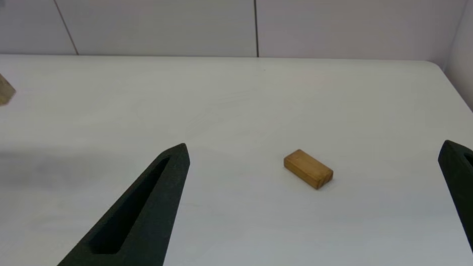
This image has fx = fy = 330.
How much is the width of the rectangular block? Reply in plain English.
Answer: The breadth of the rectangular block is about 3 cm.
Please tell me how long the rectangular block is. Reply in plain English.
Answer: The estimated length of the rectangular block is 6 cm.
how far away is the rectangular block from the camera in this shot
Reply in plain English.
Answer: Relative to the camera, the rectangular block sits at a depth of 40 cm.
